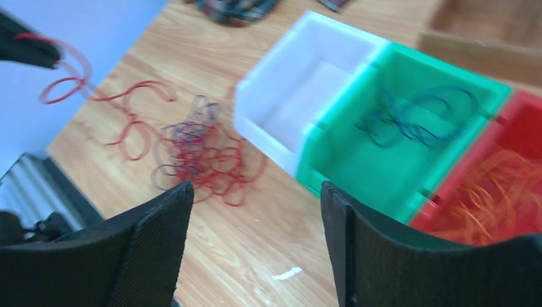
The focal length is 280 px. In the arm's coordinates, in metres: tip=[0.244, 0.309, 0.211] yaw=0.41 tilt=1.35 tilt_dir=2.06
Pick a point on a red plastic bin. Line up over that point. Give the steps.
Red plastic bin: at (512, 132)
Where the gripper would land: (318, 242)
Error right in the picture ≈ 0.201 m
Error up in the picture ≈ 0.085 m
Picture right, in the arm's axes = (cos(yaw), sin(yaw)) = (cos(0.41), sin(0.41)) = (0.917, 0.399)
Picture up, in the arm's axes = (-sin(yaw), cos(yaw)) = (-0.399, 0.917)
Move = error right × picture right + error up × picture up = 0.201 × (0.917, 0.399) + 0.085 × (-0.399, 0.917) = (0.150, 0.158) m
Target = tip + move = (0.244, 0.309) + (0.150, 0.158) = (0.394, 0.467) m
Distance to move = √(0.150² + 0.158²) = 0.218 m
Lined up before the move (within 0.02 m)? 0.218 ≥ 0.02, so no
